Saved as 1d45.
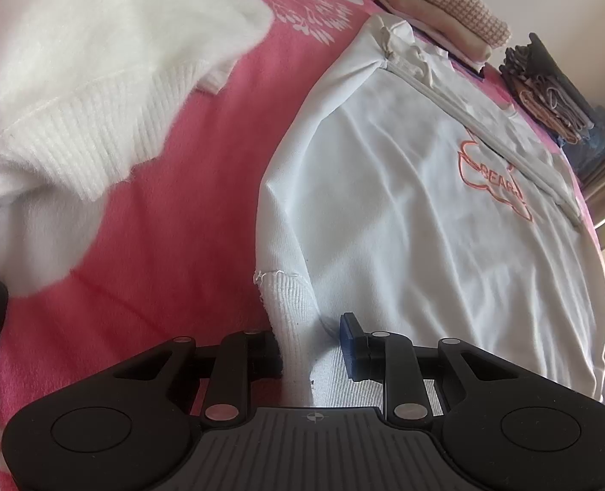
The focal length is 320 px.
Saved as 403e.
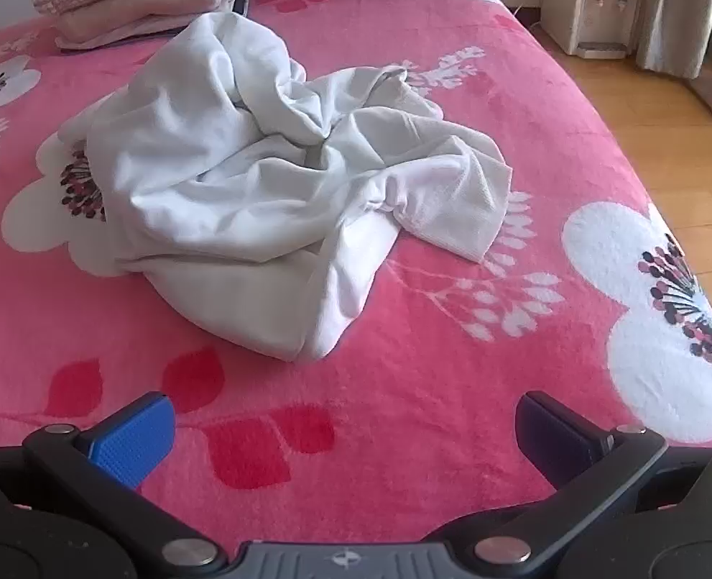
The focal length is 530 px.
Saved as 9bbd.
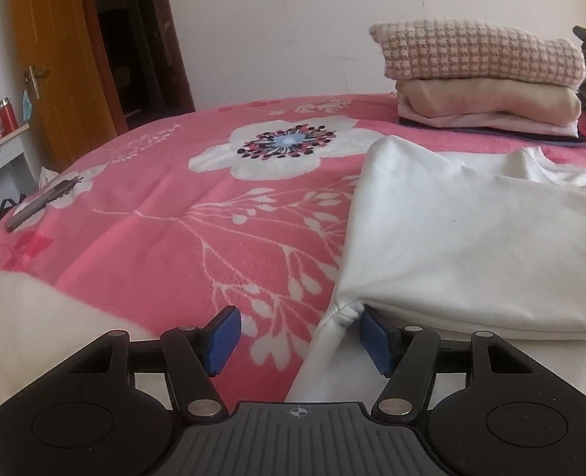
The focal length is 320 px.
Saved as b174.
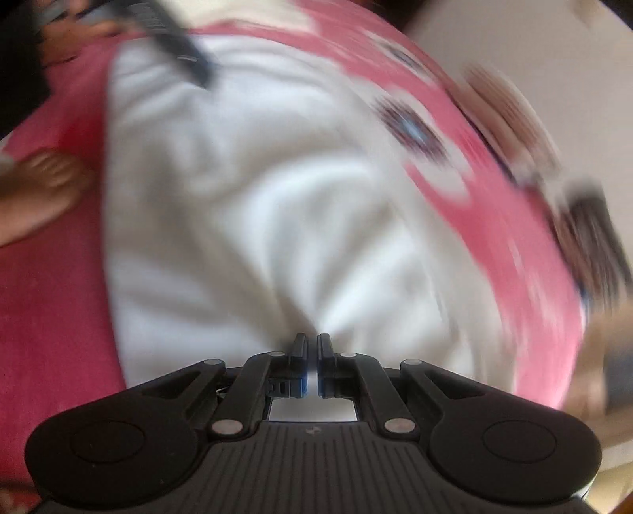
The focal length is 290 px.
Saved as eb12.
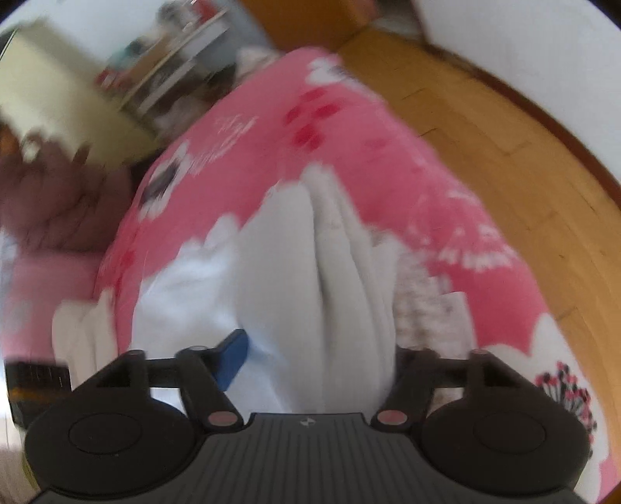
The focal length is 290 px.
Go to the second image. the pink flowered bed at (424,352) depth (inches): 12.4
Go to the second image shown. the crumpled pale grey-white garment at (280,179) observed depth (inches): 14.6
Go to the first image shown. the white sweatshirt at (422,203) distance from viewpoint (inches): 8.3
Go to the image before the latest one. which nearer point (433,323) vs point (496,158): point (433,323)
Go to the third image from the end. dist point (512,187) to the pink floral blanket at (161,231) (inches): 11.2
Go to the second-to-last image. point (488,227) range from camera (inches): 12.9
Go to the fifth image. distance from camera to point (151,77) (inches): 47.3
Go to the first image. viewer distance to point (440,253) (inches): 7.7
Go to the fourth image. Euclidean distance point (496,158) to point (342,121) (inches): 17.5
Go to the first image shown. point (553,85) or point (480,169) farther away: point (553,85)
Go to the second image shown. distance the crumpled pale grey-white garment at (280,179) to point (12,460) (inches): 12.3
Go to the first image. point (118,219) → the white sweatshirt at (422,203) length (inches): 7.4
